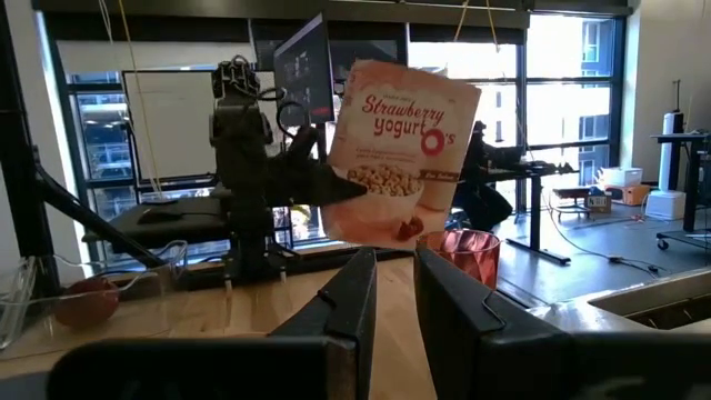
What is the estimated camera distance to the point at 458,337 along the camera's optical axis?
0.070m

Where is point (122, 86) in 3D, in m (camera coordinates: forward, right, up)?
(2.951, -1.982, 0.949)

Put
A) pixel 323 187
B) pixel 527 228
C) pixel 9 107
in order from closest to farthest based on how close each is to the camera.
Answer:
pixel 323 187
pixel 9 107
pixel 527 228

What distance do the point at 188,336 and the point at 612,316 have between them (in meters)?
0.556

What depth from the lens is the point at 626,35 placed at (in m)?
4.296

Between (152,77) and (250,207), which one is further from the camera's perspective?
(152,77)

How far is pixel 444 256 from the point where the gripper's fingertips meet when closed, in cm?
27.2

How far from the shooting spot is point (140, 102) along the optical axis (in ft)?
9.842

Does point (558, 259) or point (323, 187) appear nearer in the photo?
point (323, 187)

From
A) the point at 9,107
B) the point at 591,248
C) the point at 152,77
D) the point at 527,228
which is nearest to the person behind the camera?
the point at 9,107

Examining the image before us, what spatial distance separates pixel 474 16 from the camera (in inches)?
156.87

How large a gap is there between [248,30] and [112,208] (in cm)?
215.7

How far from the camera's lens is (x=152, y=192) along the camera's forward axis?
316.4cm

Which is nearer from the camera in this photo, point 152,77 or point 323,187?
point 323,187

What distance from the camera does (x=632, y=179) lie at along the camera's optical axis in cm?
430.1

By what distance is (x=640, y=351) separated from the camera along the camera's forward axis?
0.114 ft

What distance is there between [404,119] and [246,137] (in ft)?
0.755

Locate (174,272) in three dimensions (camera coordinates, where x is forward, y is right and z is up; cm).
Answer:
(59.8, -31.3, -12.0)

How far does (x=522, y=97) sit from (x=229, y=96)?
436.4 cm

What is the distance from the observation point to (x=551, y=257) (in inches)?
128.05

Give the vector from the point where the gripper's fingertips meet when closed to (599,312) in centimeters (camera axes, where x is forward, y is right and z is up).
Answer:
(6.1, 10.2, -3.5)

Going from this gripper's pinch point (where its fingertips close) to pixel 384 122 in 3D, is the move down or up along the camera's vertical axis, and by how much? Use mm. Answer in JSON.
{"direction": "up", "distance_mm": 135}

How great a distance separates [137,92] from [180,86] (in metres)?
0.343

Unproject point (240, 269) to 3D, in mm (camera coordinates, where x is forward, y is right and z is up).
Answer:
(737, -250, -140)

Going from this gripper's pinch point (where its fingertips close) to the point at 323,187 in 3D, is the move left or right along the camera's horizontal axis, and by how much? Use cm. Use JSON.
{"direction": "left", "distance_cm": 6.6}

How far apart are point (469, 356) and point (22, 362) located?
674 mm

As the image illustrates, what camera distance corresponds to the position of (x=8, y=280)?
23.27 inches
